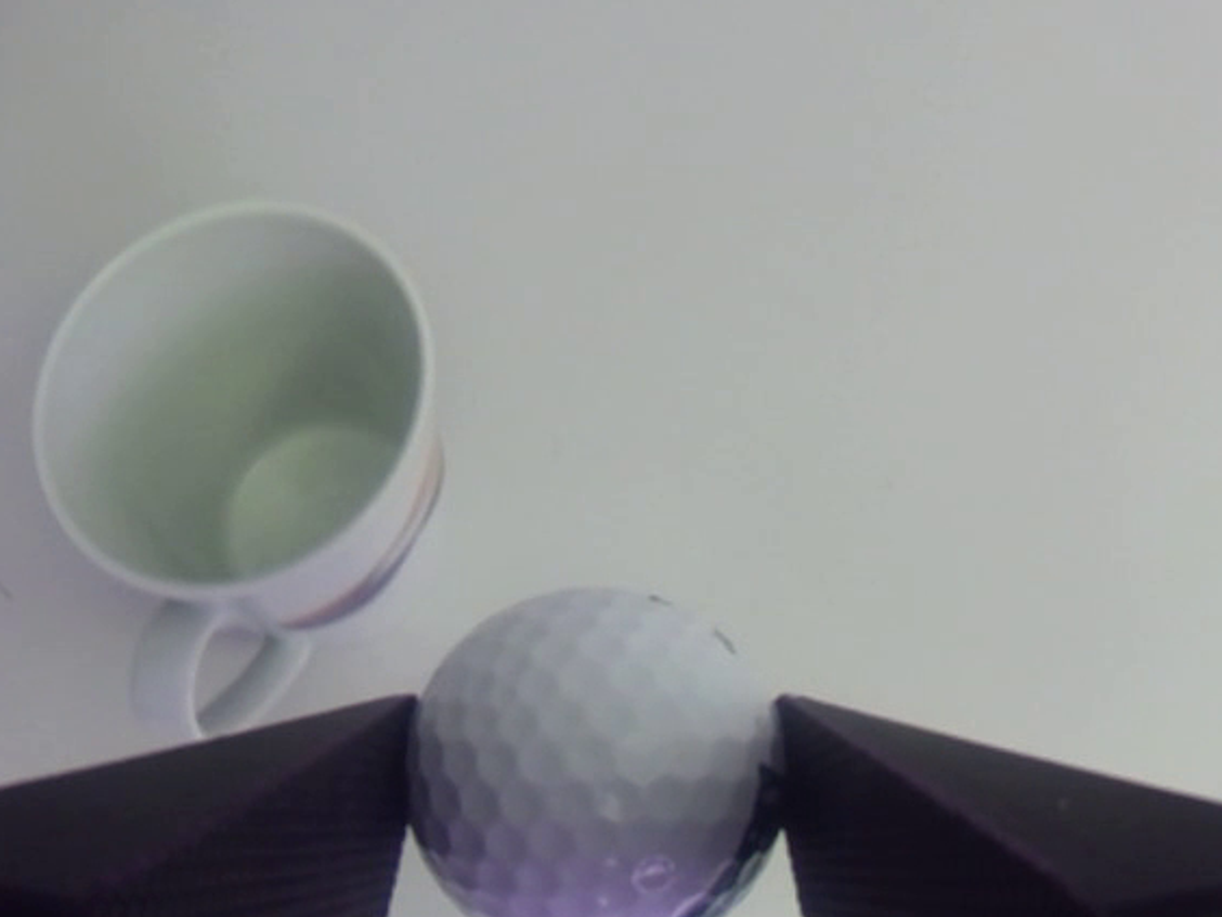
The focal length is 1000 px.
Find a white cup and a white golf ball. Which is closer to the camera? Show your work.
White cup: at (245, 421), depth ≈ 24.8 cm
White golf ball: at (590, 766), depth ≈ 11.8 cm
Compare the depths: 11.8 < 24.8
Answer: white golf ball
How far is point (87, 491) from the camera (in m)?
0.181
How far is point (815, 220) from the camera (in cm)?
31.2
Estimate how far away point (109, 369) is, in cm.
19.2
